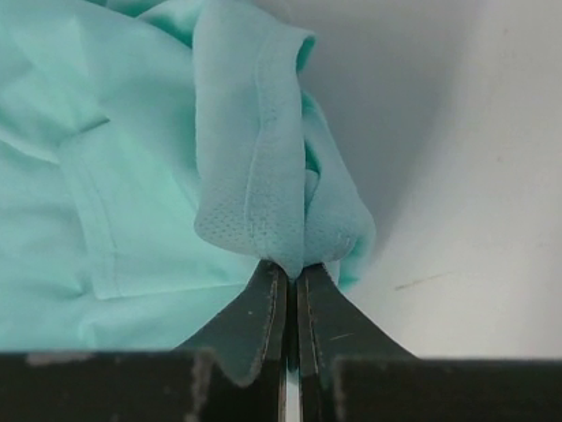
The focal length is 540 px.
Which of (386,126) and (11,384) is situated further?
(386,126)

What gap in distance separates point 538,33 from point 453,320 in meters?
0.16

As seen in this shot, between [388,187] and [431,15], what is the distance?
9.4 cm

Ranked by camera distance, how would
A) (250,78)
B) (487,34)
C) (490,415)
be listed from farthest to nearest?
(487,34), (250,78), (490,415)

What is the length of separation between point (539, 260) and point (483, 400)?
27.1 cm

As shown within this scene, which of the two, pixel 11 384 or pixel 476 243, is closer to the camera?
pixel 11 384

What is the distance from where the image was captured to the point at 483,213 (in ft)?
0.91

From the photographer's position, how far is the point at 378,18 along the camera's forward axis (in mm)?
278

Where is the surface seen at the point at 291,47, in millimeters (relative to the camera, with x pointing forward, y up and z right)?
(209, 66, 4)

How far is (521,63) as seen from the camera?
10.14 inches

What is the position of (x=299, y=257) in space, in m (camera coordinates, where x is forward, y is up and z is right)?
(0.129, -0.011, 0.004)

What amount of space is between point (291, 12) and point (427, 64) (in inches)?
3.17

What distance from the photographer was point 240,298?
10.2 centimetres

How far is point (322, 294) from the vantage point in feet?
0.34

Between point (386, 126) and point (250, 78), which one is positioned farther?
point (386, 126)

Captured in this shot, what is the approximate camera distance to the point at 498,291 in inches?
11.11

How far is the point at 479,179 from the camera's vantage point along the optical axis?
274mm

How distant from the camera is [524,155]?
0.856 feet

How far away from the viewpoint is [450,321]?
293mm

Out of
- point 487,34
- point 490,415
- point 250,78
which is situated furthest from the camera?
point 487,34

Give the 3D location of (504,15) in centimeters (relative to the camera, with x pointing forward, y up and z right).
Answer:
(25.9, 9.9, 11.2)

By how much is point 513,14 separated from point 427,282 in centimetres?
14.7

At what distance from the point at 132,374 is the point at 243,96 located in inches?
7.22
